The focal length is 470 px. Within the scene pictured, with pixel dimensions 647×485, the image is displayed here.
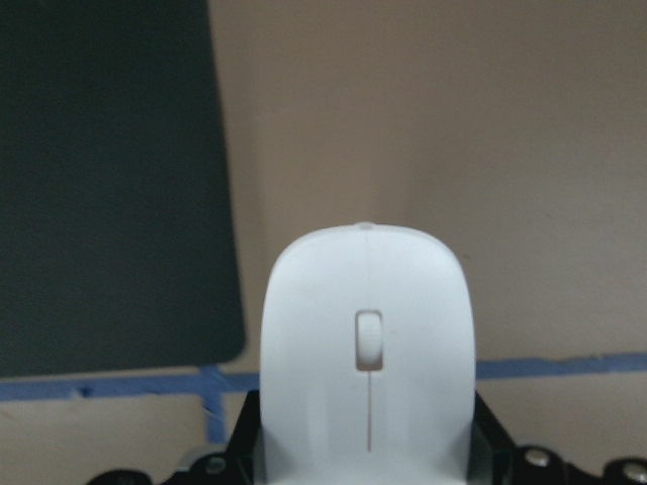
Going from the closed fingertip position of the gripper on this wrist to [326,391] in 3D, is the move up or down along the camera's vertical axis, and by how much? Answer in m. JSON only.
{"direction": "up", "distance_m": 0.019}

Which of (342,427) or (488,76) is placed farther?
(488,76)

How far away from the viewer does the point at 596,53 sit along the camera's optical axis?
197 millimetres

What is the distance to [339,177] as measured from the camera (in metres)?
0.20

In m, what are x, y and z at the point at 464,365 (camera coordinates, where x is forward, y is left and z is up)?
(0.124, -0.037, -0.032)

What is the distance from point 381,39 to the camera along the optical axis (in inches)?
7.54

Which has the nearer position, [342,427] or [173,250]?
[342,427]

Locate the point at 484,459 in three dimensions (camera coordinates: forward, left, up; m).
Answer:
(0.122, -0.041, -0.056)

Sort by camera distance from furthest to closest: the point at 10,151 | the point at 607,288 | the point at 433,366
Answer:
1. the point at 607,288
2. the point at 10,151
3. the point at 433,366

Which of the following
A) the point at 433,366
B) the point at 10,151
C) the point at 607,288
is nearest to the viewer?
the point at 433,366

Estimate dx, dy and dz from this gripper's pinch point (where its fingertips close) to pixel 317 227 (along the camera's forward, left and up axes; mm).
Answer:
(46, 15, 64)

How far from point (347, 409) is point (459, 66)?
5.76 inches

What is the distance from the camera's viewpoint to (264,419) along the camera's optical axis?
0.13 m

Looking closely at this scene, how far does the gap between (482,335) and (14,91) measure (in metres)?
0.23

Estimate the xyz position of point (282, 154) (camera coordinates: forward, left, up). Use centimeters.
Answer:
(19.9, 1.8, 3.7)

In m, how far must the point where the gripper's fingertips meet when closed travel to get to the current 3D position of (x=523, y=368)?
0.10

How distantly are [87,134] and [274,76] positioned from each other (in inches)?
3.15

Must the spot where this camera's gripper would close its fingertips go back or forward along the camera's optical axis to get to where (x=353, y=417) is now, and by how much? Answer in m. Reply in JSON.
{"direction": "back", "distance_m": 0.037}

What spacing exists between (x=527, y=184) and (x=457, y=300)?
0.11m

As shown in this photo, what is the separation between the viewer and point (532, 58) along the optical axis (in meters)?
0.20

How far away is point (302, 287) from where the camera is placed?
12.1cm

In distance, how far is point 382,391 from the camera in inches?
4.82

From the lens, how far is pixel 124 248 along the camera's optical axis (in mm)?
203

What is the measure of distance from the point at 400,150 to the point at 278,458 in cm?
13.1

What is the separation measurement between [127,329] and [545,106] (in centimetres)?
20.7

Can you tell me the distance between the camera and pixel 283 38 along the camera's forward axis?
190mm
